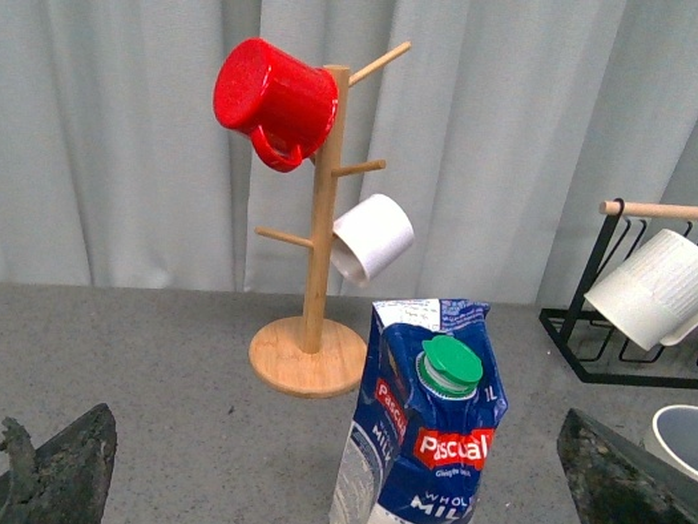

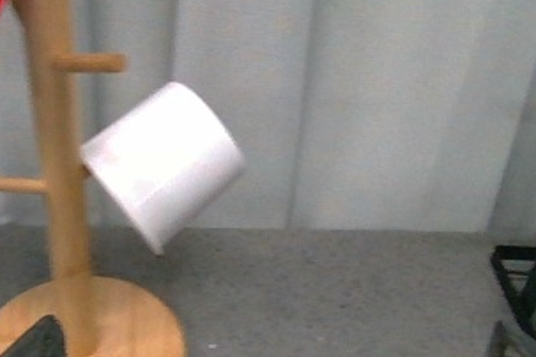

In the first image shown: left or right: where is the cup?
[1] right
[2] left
1
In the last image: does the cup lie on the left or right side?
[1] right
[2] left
2
